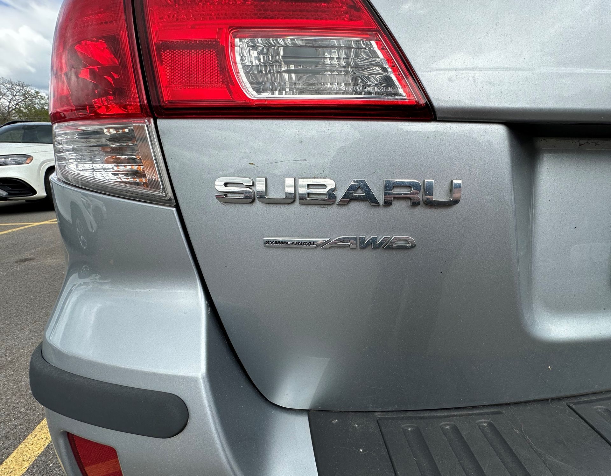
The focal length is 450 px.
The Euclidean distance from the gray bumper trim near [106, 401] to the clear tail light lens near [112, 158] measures 22.0 cm.
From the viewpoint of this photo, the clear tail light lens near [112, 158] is 41.7 cm away.
